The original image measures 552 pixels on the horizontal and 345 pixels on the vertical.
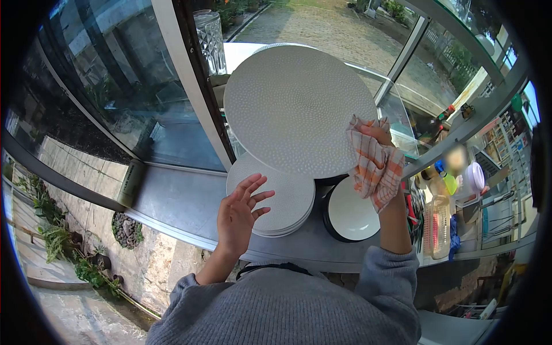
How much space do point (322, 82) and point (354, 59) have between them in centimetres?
423.6

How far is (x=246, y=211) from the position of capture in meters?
0.299

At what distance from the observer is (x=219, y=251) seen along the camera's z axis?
0.249m

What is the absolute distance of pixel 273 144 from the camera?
0.195m

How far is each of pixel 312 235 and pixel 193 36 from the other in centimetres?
53.1

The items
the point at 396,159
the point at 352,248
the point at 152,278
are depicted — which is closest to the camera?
the point at 396,159

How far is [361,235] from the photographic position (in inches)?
15.03

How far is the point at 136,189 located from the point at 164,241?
1.333m

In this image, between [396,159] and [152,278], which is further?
[152,278]

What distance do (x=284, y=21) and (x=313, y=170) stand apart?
237.02 inches

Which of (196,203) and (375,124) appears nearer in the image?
(375,124)

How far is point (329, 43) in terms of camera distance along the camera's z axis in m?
3.385

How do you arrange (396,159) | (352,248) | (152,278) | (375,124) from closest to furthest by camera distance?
(396,159)
(375,124)
(352,248)
(152,278)

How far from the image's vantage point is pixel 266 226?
0.385 m

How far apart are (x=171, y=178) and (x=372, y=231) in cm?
62.7

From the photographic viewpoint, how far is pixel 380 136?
0.621 ft

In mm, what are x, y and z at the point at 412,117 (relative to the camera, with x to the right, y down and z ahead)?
(547, -200, 525)

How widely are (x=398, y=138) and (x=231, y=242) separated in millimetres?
775

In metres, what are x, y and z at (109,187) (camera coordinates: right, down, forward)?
(-2.532, 0.305, 1.808)

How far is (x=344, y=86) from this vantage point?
8.97 inches

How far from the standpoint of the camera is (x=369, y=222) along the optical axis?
1.265 ft

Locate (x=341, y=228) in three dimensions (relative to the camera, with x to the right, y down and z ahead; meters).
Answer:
(0.163, 0.148, 0.397)
